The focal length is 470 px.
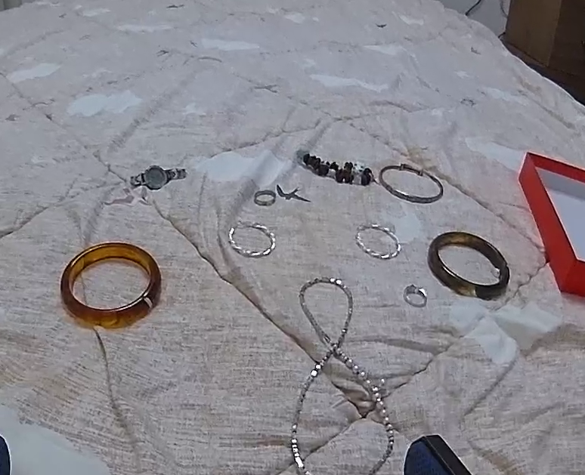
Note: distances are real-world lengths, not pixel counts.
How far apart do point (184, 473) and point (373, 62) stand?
2.696 feet

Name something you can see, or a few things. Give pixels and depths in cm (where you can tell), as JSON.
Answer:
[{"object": "silver chain necklace", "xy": [337, 384]}, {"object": "bed", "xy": [197, 105], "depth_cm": 58.4}, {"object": "watch", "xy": [157, 177], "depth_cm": 44.0}, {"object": "amber bangle", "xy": [110, 286]}]

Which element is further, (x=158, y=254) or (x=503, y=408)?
(x=158, y=254)

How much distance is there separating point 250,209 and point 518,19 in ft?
6.717

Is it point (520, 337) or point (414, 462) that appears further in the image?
point (520, 337)

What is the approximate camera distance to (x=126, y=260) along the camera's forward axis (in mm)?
351

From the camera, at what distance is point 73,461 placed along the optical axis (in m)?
0.220

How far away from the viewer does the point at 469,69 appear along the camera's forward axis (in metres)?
0.948

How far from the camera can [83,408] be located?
24.9 centimetres

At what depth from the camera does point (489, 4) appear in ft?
6.102

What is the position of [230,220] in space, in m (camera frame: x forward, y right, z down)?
(0.396, -0.053, -0.014)

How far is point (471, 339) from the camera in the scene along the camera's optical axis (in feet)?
1.060

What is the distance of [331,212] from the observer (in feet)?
1.387

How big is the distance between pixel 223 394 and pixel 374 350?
108 mm

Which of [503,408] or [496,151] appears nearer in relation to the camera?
[503,408]

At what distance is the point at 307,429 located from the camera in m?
0.259

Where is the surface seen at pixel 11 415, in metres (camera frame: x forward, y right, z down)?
(0.232, -0.170, 0.107)

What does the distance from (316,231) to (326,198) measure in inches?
1.95
